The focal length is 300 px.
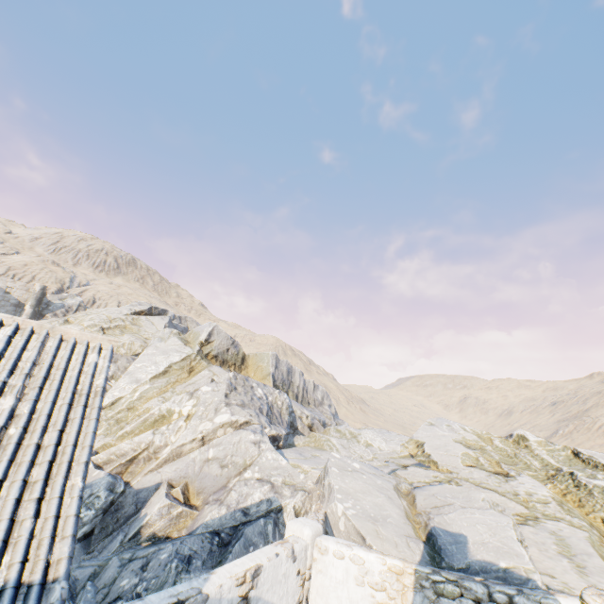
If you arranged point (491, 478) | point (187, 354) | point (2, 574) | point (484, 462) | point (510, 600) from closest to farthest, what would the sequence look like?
1. point (2, 574)
2. point (510, 600)
3. point (491, 478)
4. point (484, 462)
5. point (187, 354)

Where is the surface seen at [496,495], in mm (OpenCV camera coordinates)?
(7219, 7184, 11188)

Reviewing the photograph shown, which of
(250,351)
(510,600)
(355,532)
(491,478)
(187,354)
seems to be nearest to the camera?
(510,600)

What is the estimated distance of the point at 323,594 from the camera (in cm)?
658

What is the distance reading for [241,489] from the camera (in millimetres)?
10930

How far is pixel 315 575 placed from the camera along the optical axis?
22.1ft

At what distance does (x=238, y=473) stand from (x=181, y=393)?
1203 cm

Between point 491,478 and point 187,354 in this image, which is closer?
point 491,478

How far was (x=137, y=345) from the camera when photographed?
29094 mm

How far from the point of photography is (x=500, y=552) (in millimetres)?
7168

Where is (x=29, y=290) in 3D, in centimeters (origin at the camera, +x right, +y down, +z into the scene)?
(-2781, -120, 3084)

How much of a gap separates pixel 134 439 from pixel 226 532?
845 cm

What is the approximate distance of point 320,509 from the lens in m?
9.59

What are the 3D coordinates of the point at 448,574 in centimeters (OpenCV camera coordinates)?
(308, 572, 634)

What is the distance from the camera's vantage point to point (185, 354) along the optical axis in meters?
25.5

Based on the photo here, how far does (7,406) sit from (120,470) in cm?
1401

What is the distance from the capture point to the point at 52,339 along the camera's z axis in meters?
4.75

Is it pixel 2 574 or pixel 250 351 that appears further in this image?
pixel 250 351

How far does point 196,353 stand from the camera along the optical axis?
25.6 meters

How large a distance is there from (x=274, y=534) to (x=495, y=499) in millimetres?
8083

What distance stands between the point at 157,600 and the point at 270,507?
6665 millimetres

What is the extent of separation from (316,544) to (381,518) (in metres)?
2.92

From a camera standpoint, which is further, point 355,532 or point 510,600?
point 355,532
